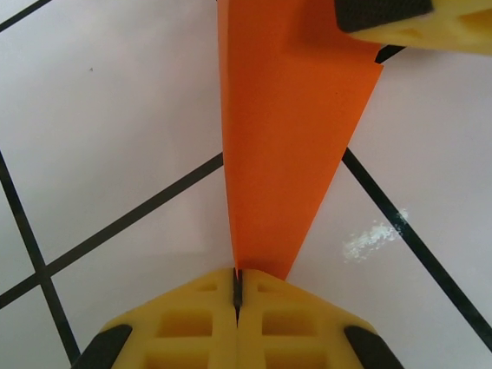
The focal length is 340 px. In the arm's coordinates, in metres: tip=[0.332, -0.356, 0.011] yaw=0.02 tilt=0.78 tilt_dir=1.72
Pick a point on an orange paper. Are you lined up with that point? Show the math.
Orange paper: pixel (299, 80)
Where the gripper would land, going straight down: (240, 287)
Offset right in the picture ≈ 0.019 m
Offset up in the picture ≈ 0.062 m
Picture right, in the arm's axes = (cos(yaw), sin(yaw)) = (cos(0.02), sin(0.02)) = (1.000, 0.020)
Picture up, in the arm's axes = (-sin(yaw), cos(yaw)) = (-0.020, 1.000)
Move = offset right * picture right + offset up * picture up = 0.019 * (1.000, 0.020) + 0.062 * (-0.020, 1.000) = (0.018, 0.062) m
New position = tip + move = (0.332, -0.356) + (0.018, 0.062) = (0.350, -0.294) m
Length of the move = sqrt(0.018^2 + 0.062^2) = 0.065 m
Lined up (within 0.02 m)? 0.065 >= 0.02, so no
